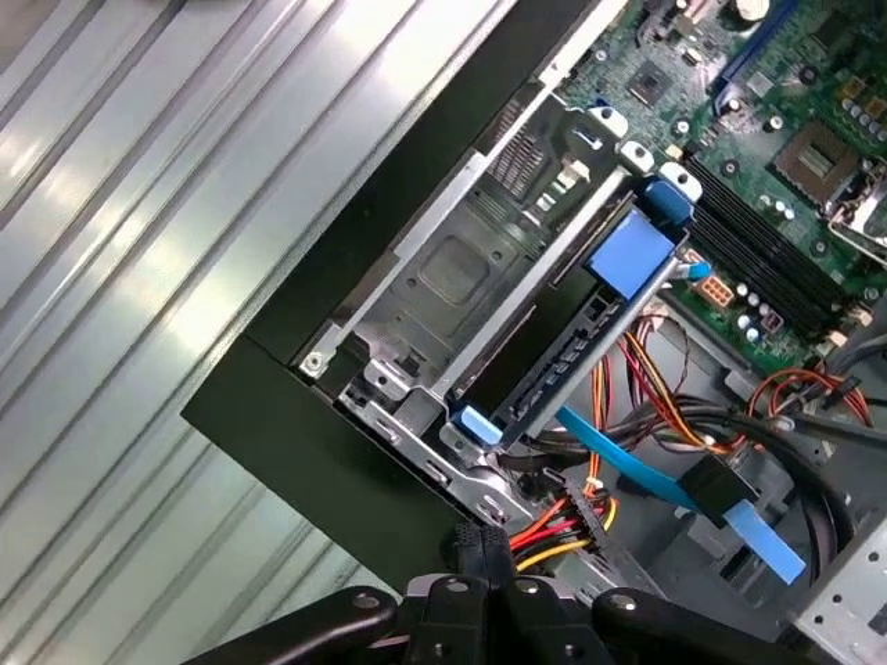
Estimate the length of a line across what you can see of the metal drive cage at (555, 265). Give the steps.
True size: about 13.9 cm
Edges: (398, 455), (649, 152)
Size in the image = sqrt((649 - 398)^2 + (455 - 152)^2) = 393 px
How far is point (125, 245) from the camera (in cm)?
35.2
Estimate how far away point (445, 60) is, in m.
0.350
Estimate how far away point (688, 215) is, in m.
0.189
